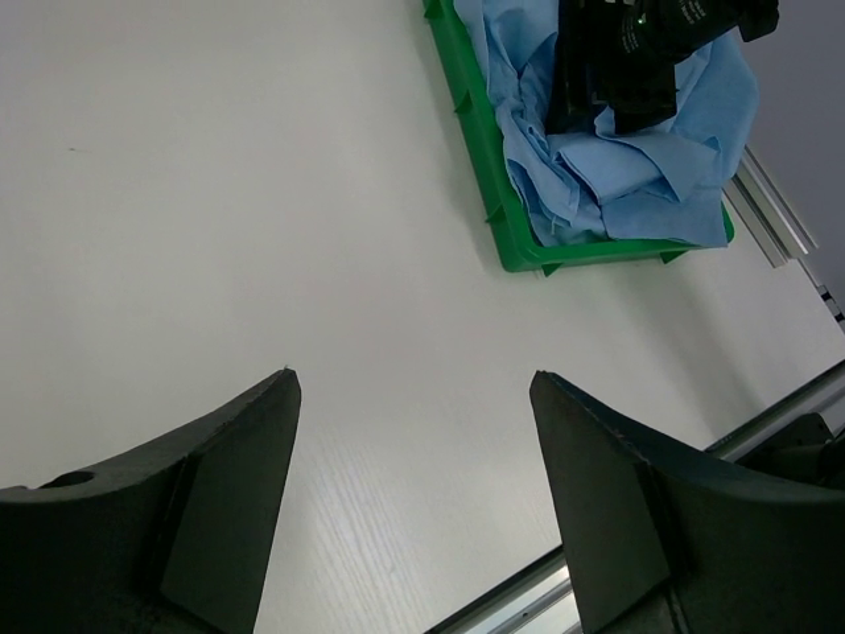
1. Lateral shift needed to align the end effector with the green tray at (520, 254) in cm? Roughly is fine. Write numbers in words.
Eight centimetres to the right.
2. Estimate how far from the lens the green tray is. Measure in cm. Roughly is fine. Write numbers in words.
Forty-two centimetres.
